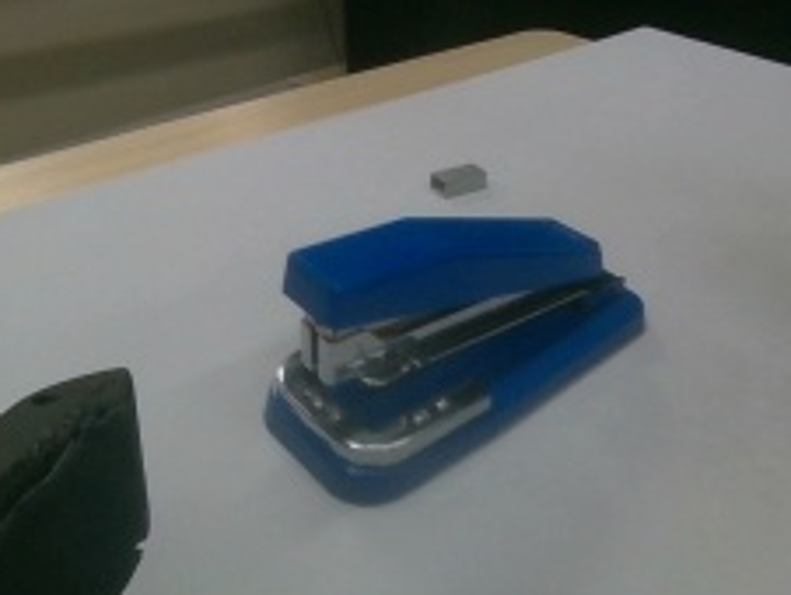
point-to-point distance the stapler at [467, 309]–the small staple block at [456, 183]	0.14 meters
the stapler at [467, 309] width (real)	0.07 meters
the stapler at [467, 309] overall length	0.11 meters
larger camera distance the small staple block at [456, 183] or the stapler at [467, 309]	the small staple block
